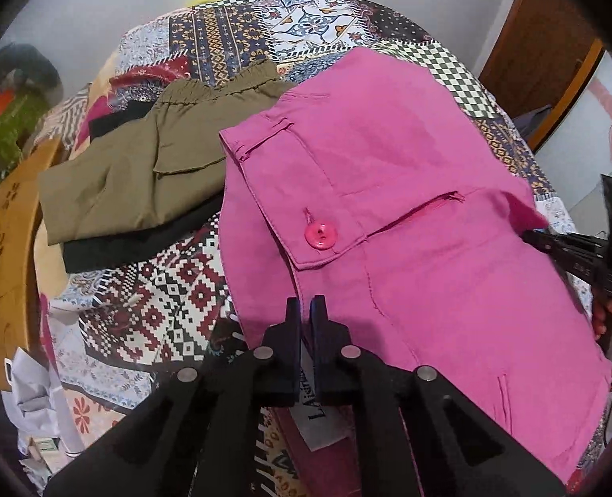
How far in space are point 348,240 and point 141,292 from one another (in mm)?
170

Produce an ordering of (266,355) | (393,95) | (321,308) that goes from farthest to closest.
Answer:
(393,95) > (321,308) > (266,355)

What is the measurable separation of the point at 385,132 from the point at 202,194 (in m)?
0.161

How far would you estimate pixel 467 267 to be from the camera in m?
0.126

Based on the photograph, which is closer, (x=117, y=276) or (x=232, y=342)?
(x=232, y=342)

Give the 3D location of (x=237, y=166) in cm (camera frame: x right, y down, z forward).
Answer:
(-5.0, -6.0, 17.0)

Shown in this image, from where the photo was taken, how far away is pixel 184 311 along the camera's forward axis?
0.155 metres

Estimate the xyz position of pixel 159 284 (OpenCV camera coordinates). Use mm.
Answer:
(-119, 30, 174)

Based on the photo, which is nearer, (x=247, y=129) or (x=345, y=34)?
(x=247, y=129)

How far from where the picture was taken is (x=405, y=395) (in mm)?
61

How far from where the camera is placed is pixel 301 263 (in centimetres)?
12.2

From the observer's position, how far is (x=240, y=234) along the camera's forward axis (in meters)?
0.141

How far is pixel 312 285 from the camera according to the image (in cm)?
11.9

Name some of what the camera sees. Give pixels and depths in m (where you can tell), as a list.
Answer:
- pink pants (383,178): 0.150 m
- folded black garment (116,245): 0.188 m
- pink button (321,235): 0.128 m
- wooden headboard (8,233)
- white label (315,417): 0.090 m
- patchwork bedspread (160,305): 0.178 m

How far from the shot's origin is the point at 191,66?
1.007 ft

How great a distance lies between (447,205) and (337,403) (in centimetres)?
14.0

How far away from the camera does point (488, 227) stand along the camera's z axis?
0.465 ft

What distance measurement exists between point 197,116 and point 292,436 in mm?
296
